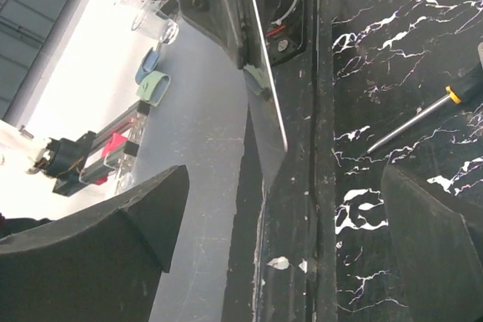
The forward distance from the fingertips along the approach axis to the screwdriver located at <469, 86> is 12.2 cm.
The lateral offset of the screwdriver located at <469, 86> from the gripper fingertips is 14.5 cm to the right.
